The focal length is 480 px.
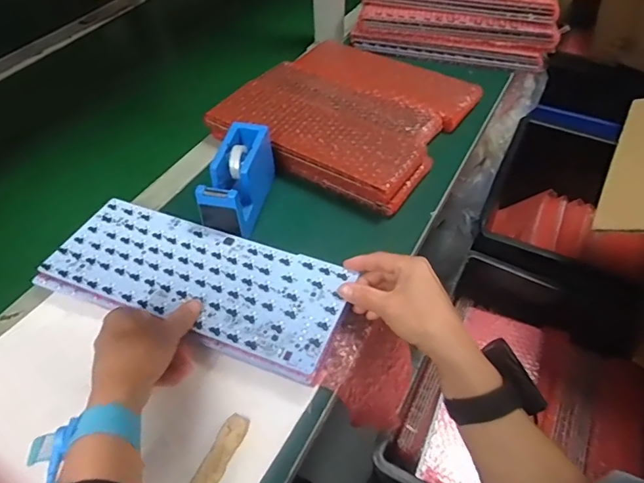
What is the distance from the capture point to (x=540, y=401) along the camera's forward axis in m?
0.440

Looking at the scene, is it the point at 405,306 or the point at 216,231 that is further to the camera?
the point at 216,231

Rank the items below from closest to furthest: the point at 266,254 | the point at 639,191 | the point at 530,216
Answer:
the point at 266,254 → the point at 639,191 → the point at 530,216

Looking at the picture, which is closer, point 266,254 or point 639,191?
point 266,254

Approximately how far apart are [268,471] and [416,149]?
394 mm

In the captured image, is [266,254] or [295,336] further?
[266,254]

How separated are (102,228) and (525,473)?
485mm

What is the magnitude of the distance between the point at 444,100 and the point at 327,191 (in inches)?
10.53

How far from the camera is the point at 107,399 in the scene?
1.075ft

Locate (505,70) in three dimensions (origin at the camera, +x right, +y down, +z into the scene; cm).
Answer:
(31.3, -29.1, 81.7)

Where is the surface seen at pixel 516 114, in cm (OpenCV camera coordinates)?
(60.8, -39.7, 150.2)

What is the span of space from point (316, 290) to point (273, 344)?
7.1 cm

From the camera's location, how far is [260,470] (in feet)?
1.323

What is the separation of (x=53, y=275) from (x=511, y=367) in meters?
0.462

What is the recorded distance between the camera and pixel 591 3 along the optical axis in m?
1.602

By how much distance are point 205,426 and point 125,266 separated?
18.7cm

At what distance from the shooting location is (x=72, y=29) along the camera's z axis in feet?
3.031

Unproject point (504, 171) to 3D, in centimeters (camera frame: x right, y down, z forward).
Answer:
(45.0, -17.2, 118.5)

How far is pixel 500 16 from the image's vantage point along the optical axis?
780mm

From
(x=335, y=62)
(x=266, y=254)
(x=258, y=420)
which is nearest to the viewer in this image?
(x=258, y=420)

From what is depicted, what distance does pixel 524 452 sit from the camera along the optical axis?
1.325 ft

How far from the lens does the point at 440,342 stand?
0.411m

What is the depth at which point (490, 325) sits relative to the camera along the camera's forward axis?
847 millimetres
